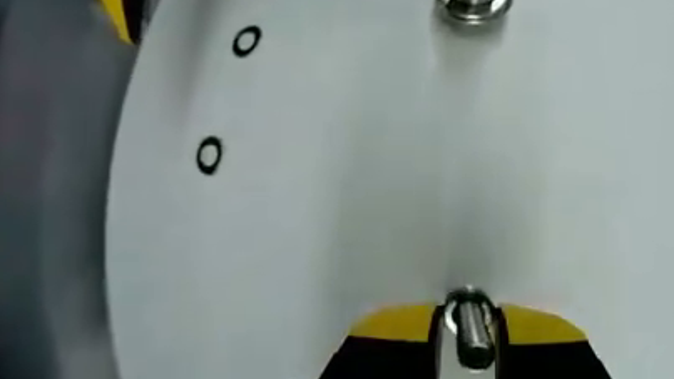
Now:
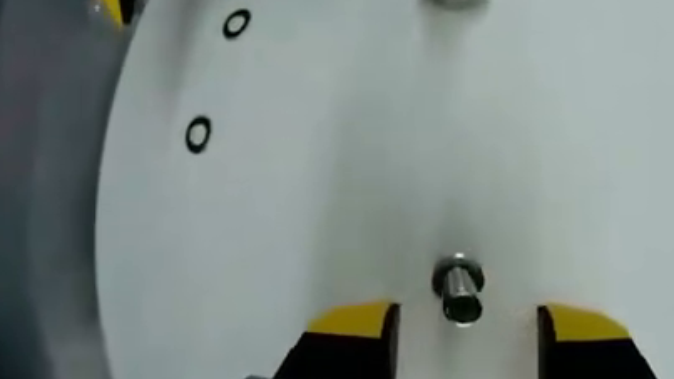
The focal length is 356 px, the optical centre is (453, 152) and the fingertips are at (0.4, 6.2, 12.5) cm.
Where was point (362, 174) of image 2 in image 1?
[375, 198]
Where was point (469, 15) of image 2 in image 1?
[485, 42]
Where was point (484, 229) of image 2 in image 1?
[493, 247]
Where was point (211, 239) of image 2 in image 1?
[224, 259]
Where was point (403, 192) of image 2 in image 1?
[416, 215]
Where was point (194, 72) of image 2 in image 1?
[204, 91]
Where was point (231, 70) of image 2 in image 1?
[242, 89]
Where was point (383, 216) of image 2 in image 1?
[396, 237]
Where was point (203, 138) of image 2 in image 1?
[214, 159]
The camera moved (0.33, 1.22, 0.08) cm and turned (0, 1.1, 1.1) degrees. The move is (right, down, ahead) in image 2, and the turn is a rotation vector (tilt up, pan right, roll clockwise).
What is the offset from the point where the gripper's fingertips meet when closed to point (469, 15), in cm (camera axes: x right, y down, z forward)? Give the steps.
In image 1: (485, 42)
Lens distortion: too large to triangulate
Estimated depth ≈ 15.9 cm
Right of the camera ≈ 0.7 cm
Down from the camera ≈ -6.5 cm
From the fingertips = (right, down, depth) - fingertips = (0.7, -6.5, 15.9) - (0.4, 6.2, 12.5) = (0.3, -12.7, 3.4) cm
Between the fingers? no
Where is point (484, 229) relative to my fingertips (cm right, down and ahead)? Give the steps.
In image 1: (493, 247)
Lens distortion: too large to triangulate
Estimated depth ≈ 13.9 cm
Right of the camera = (x - centre x) × depth / focal length = (484 - 453) × 13.9 / 356 = 1.2 cm
Down from the camera = (y - centre y) × depth / focal length = (229 - 152) × 13.9 / 356 = 3.0 cm
From the fingertips = (right, down, depth) - fingertips = (1.2, 3.0, 13.9) - (0.4, 6.2, 12.5) = (0.8, -3.2, 1.4) cm
Between the fingers? no
